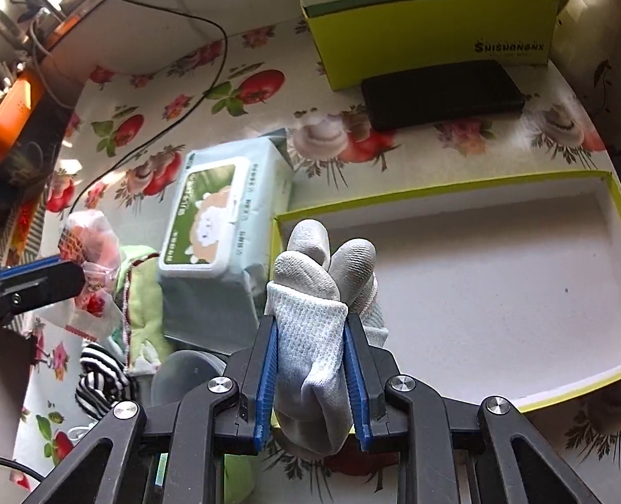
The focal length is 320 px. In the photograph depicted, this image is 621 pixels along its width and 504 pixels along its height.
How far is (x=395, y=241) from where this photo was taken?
0.758ft

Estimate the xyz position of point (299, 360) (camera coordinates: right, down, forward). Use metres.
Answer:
(-0.004, 0.039, 0.108)

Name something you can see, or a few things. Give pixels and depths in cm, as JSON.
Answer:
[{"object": "grey-white work glove", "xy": [323, 305], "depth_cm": 11.3}, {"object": "yellow-green box", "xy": [436, 19], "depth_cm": 21.9}, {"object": "striped sock", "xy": [104, 381], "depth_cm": 23.0}, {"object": "black flat case", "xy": [441, 95], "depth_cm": 25.9}]

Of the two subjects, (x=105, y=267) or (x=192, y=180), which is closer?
(x=105, y=267)

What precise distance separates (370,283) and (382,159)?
17.0cm

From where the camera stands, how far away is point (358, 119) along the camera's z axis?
288mm

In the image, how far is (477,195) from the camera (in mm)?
201

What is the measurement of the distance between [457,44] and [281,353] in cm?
32.6

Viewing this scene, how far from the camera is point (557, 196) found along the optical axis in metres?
0.191

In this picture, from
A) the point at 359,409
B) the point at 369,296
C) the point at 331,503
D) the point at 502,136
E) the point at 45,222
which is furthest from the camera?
the point at 45,222

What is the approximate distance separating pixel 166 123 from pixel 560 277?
494mm

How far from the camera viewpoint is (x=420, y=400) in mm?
71

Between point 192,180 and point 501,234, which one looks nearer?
point 501,234

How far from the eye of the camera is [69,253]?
0.127 m

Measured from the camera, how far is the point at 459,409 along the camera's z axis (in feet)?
0.232

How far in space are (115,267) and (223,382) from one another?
0.342 ft

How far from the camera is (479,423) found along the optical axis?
0.210ft

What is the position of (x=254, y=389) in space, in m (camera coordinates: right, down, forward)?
(-0.015, 0.037, 0.078)
